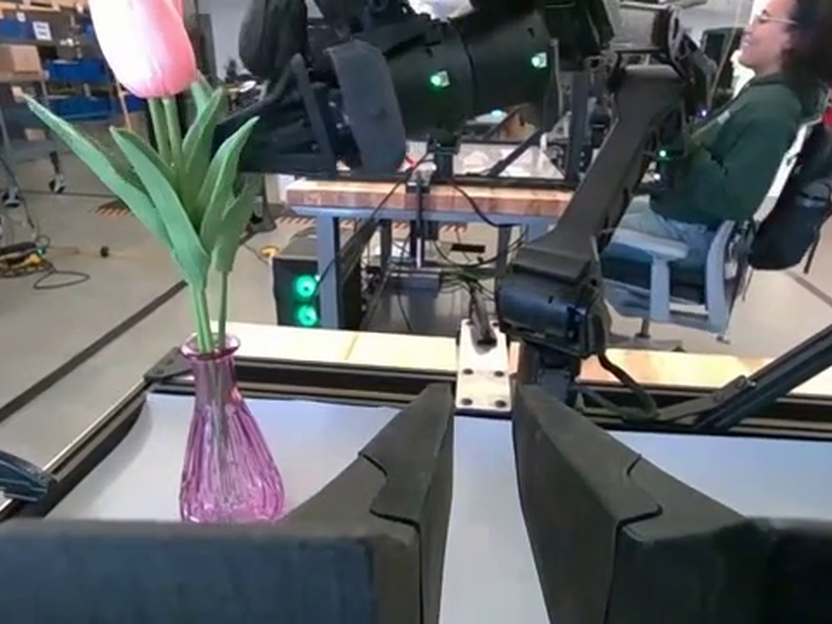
Query: If you stood beside the camera facing the same way as the lens, which side is the pink vase on, left or right?
Result: left
Query: If the robot shifts sideways to the camera's right, does it go away from or toward the pink vase?
Result: away from
